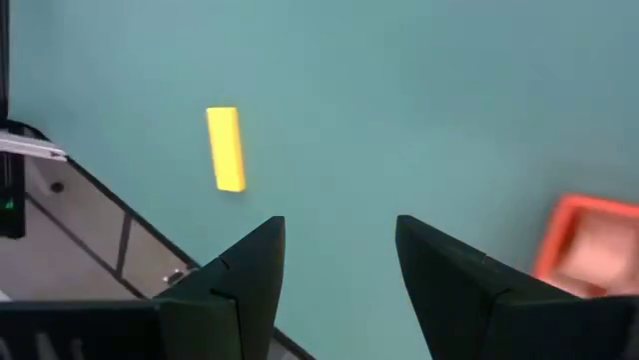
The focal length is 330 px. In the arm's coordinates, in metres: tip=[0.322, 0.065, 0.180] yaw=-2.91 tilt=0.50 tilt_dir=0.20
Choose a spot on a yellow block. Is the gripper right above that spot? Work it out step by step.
Yellow block: at (221, 115)
Going straight down, the gripper lands at: (440, 133)
Error right in the image ≈ -0.213 m
Error up in the image ≈ 0.003 m
Image right, in the arm's axes = (cos(yaw), sin(yaw)) = (cos(-2.91), sin(-2.91)) = (-0.973, -0.230)
Image up, in the arm's axes = (-sin(yaw), cos(yaw)) = (0.230, -0.973)
Move = error right · image right + error up · image up = -0.213 · (-0.973, -0.230) + 0.003 · (0.230, -0.973) = (0.208, 0.046) m
Goal = tip + move = (0.322, 0.065) + (0.208, 0.046) = (0.530, 0.111) m
Distance to move = √(0.208² + 0.046²) = 0.213 m
Lined up (within 0.02 m)? 0.213 ≥ 0.02, so no
